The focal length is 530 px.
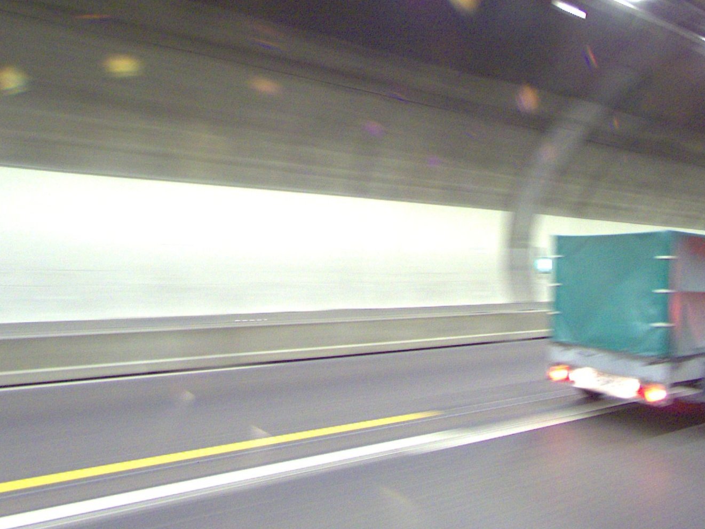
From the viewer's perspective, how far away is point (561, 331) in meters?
3.98

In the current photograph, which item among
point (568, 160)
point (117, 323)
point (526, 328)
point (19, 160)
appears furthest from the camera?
point (568, 160)

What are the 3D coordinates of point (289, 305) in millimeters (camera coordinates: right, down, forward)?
(-1615, 1003, 13362)

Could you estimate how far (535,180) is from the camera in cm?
1768

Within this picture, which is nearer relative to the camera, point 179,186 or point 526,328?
point 526,328

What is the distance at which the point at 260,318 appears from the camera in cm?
1285

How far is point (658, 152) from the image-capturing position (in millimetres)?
19628

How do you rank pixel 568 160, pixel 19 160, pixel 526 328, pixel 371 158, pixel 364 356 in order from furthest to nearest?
pixel 568 160 → pixel 371 158 → pixel 19 160 → pixel 364 356 → pixel 526 328

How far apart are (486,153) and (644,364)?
40.5 ft

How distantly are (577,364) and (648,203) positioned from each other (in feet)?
68.8

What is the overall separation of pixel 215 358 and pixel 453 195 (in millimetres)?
10876

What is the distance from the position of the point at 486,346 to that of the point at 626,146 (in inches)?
666

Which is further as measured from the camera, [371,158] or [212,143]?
[371,158]

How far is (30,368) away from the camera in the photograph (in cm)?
583

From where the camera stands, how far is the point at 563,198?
1891 centimetres

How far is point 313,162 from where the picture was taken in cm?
1328

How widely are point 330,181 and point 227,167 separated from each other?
9.19 ft

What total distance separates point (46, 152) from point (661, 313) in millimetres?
10720

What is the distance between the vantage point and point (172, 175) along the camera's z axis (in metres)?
11.7

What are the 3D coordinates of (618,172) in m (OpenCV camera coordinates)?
(9.77, -3.26, 19.66)

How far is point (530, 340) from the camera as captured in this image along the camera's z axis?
164 inches

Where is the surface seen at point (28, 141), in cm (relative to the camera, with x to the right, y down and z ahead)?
(-632, -230, 1004)

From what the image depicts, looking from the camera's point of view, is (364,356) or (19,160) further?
(19,160)
